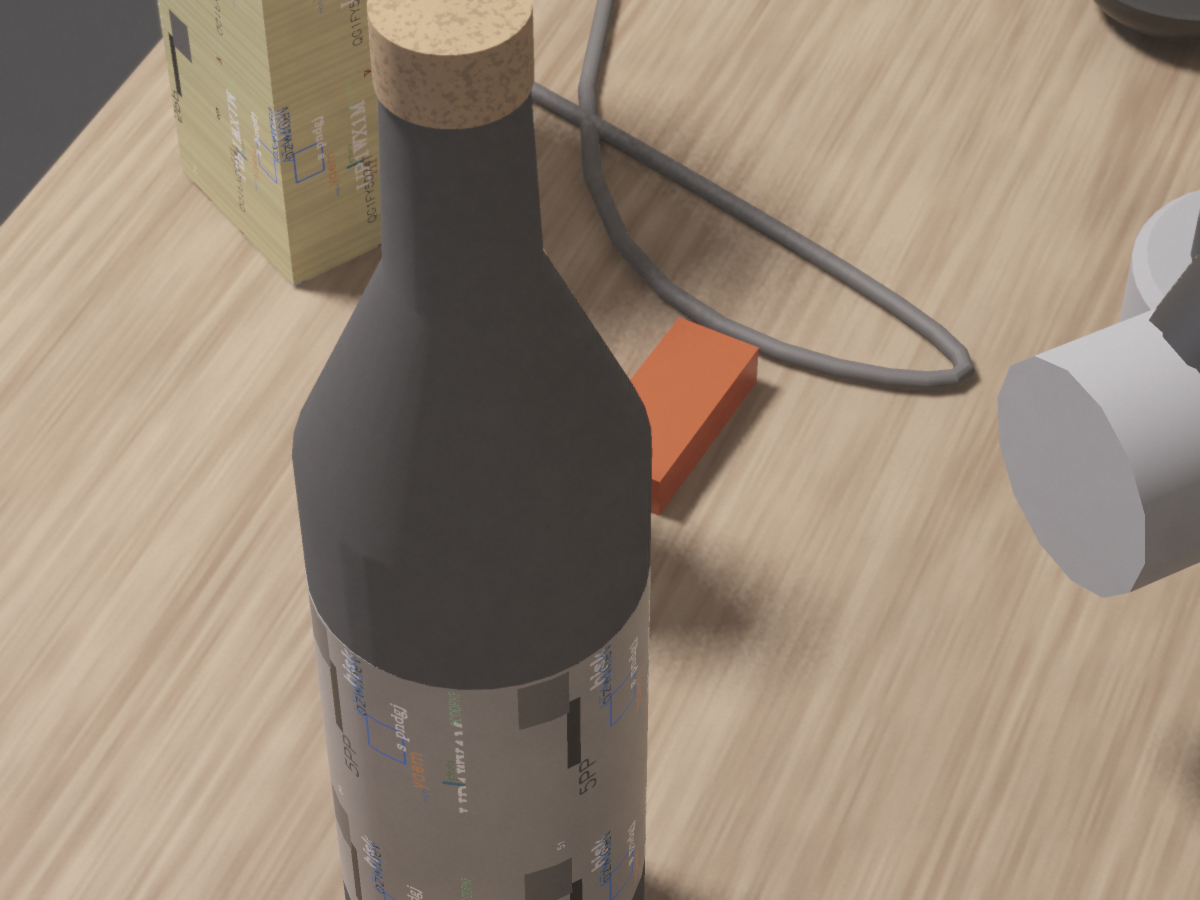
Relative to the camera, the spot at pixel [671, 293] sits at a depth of 87 centimeters.
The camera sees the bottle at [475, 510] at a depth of 55 centimeters.
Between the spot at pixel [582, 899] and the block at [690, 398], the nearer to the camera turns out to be the spot at pixel [582, 899].
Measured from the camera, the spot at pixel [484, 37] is 49 centimeters away.
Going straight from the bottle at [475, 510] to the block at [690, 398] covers 29 centimeters.
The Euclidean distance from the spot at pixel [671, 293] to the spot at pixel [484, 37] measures 39 centimeters.
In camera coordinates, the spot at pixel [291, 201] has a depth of 86 centimeters.
